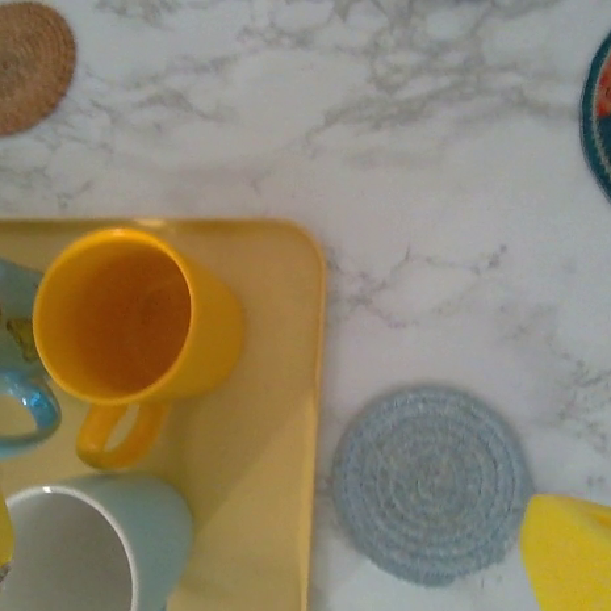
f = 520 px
> If I add a logo on one half, which half keeps it off the plain yellow cup, left or right?
right
> Suppose a robot drags the plain yellow cup a little to the right. Relative to the image, is that toward the centre or away from the centre?
toward the centre
